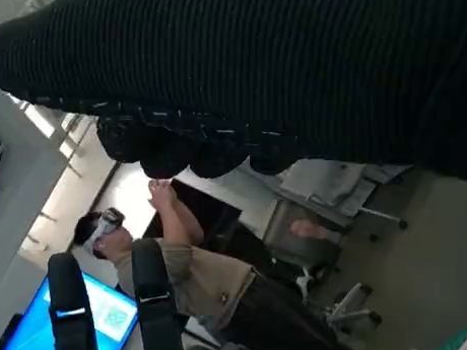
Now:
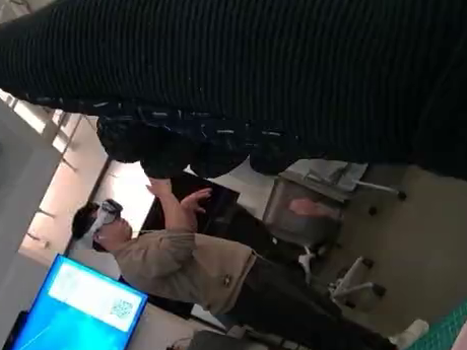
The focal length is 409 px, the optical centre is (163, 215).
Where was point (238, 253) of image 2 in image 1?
[236, 270]
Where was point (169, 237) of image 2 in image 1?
[167, 251]
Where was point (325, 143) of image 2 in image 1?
on the gripper
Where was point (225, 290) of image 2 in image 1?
[221, 307]
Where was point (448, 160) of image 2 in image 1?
on the gripper
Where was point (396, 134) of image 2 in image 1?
on the gripper
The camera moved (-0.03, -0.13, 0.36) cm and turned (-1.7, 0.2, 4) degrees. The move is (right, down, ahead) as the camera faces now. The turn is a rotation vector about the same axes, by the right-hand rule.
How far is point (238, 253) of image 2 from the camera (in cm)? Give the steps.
Same point in image 1: (236, 270)
Lens distortion: small
With the camera's turn undone = (236, 270) rotated by (1.7, -0.2, -4) degrees = (238, 253)
Parallax in x = 238 − 238 = 0 px, too small to triangulate
Depth by eye ≈ 138.8 cm
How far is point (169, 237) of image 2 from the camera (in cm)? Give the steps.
Same point in image 1: (167, 251)
Lens distortion: small
With the camera's turn undone = (167, 251) rotated by (1.7, -0.2, -4) degrees = (168, 238)
Parallax in x = 168 − 169 = -1 px, too small to triangulate
Depth by eye ≈ 130.9 cm
